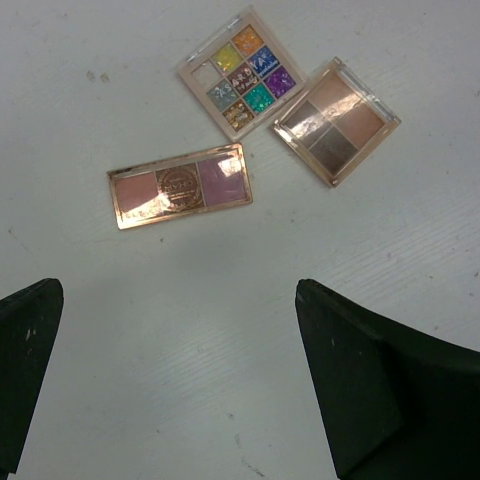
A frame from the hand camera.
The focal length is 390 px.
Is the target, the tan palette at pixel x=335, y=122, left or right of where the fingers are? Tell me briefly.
My answer: right.
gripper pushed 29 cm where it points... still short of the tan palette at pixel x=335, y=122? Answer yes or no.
no
